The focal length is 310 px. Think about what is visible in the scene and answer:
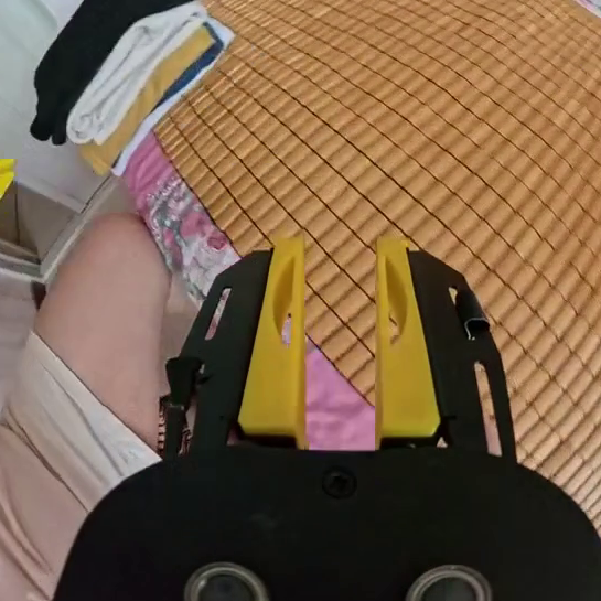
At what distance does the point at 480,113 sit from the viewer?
366 millimetres

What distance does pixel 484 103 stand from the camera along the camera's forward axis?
1.195ft

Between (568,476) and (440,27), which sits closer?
(568,476)

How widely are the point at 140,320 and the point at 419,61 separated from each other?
635mm

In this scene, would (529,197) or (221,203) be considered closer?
(529,197)

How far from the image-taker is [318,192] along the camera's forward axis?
42.6 cm

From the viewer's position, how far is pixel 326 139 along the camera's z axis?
42.9 centimetres

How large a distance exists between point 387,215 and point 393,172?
67 mm

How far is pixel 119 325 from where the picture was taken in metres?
0.44

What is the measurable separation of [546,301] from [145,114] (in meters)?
0.74

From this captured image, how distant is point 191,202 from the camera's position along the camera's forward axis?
49.0cm

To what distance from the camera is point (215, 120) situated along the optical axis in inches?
19.36

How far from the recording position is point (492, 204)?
35.8 centimetres

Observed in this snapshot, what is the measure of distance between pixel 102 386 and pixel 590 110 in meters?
0.90

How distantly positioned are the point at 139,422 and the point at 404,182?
1.682ft

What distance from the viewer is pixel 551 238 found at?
1.095 ft

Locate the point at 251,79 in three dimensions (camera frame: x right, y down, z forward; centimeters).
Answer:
(-10.4, -40.4, 48.1)

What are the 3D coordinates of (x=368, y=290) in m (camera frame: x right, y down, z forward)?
(0.087, -0.012, 0.392)

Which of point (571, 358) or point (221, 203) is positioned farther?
point (221, 203)

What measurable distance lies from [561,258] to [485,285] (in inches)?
5.10

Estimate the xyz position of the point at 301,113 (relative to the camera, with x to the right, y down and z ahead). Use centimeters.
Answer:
(-0.5, -30.3, 44.5)
